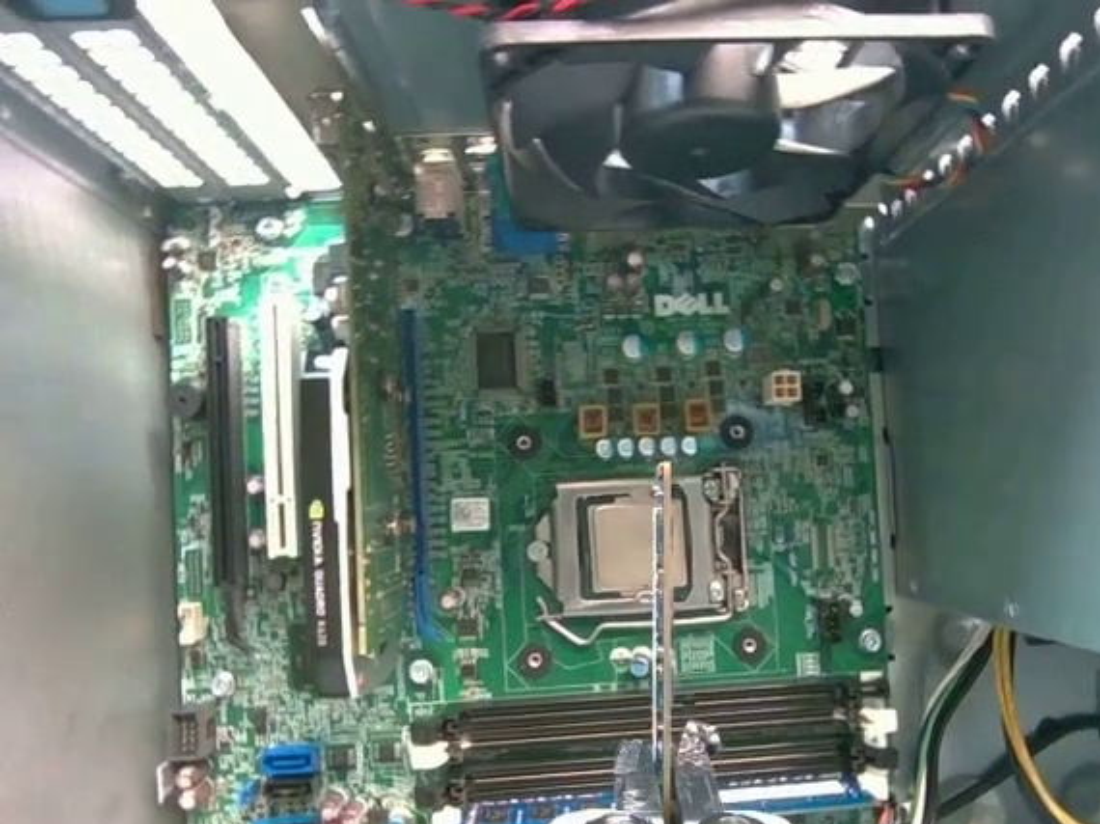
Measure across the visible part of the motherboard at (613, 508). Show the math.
Real size ≈ 24.3 cm
Endpoints: (176, 517), (875, 504)
Size in pixels = √((875 − 176)² + (517 − 504)²) = 699 px
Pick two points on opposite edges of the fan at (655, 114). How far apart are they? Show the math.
Real size ≈ 9.5 cm
Endpoints: (495, 121), (938, 103)
Size in pixels = √((938 − 495)² + (121 − 103)²) = 443 px
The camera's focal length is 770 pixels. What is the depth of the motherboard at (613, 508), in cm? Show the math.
Distance from the camera = focal length × real size / size in pixels = 770 × 24.3 / 699 = 26.8 cm
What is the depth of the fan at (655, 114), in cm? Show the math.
Distance from the camera = focal length × real size / size in pixels = 770 × 9.5 / 443 = 16.5 cm
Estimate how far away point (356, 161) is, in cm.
20.7
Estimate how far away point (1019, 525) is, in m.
0.20
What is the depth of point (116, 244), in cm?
24.1
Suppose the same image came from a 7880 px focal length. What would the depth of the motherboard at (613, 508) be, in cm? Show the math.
Distance from the camera = focal length × real size / size in pixels = 7880 × 24.3 / 699 = 273.9 cm
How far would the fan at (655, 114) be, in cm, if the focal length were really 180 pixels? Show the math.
Distance from the camera = focal length × real size / size in pixels = 180 × 9.5 / 443 = 3.9 cm
